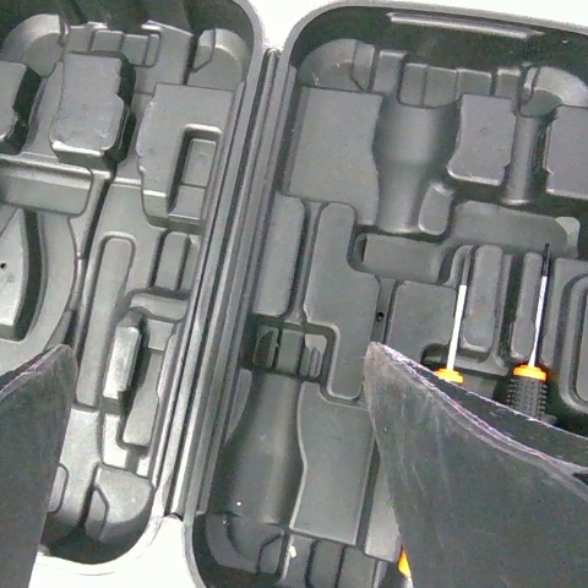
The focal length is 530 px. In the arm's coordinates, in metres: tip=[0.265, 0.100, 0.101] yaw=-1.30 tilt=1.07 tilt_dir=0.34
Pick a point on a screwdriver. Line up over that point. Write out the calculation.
Screwdriver: at (526, 382)
Where the gripper would land: (241, 367)
Gap right in the image ≈ 0.108 m
Gap up in the image ≈ -0.007 m
Image right, in the arm's axes = (cos(yaw), sin(yaw)) = (cos(-1.30), sin(-1.30)) = (0.267, -0.964)
Image up, in the arm's axes = (-sin(yaw), cos(yaw)) = (0.964, 0.267)
Move = gap right × image right + gap up × image up = 0.108 × (0.267, -0.964) + (-0.007) × (0.964, 0.267) = (0.022, -0.106) m
New position = tip + move = (0.265, 0.100) + (0.022, -0.106) = (0.287, -0.006) m
Distance to move = √(0.022² + (-0.106)²) = 0.108 m
Lined up already (within 0.02 m)? 0.108 ≥ 0.02, so no
